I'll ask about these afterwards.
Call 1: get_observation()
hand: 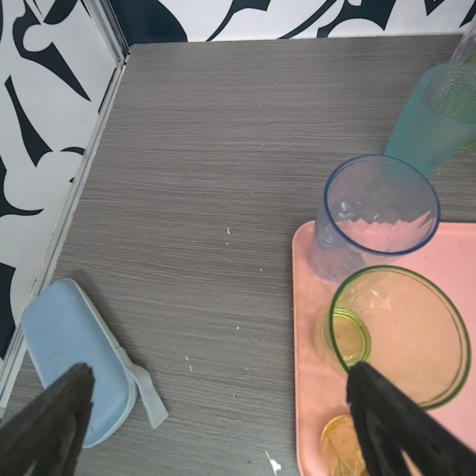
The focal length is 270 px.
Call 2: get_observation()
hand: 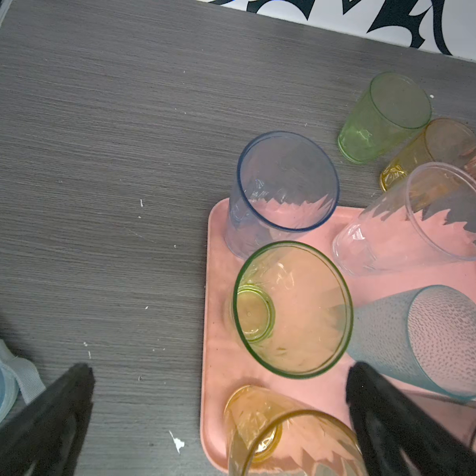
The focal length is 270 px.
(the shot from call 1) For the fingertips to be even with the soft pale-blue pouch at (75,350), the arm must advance 5.8 inches.
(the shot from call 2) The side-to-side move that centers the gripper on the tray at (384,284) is 8.6 inches to the right.
